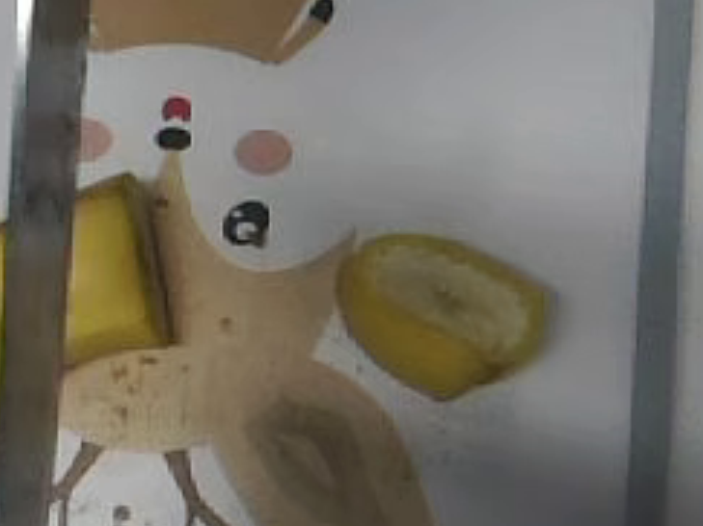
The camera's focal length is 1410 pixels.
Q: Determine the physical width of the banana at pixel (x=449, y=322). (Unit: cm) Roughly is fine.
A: 4cm
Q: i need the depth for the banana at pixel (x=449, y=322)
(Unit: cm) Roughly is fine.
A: 29cm
